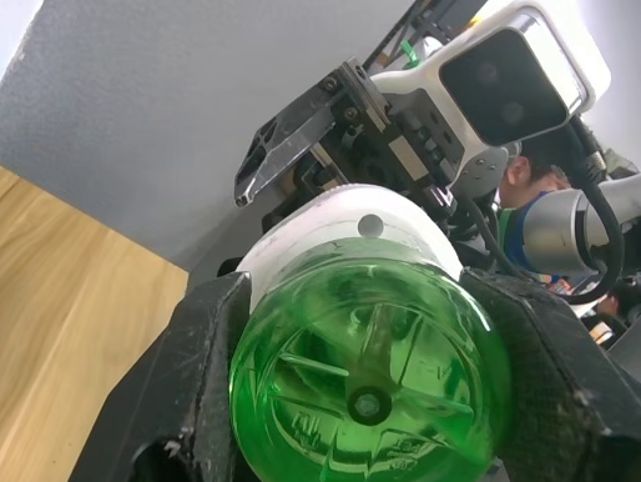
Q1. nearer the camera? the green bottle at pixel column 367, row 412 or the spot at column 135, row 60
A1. The green bottle at pixel column 367, row 412 is nearer.

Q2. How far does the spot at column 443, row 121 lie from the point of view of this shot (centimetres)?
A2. Around 18.9cm.

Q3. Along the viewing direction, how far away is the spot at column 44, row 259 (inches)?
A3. It's roughly 17.7in from the lens.

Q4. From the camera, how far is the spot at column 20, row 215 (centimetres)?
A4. That's 46.9cm.

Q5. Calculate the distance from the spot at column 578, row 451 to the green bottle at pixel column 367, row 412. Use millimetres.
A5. I get 30mm.

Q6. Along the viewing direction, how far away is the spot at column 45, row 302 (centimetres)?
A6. Estimated at 41.5cm.

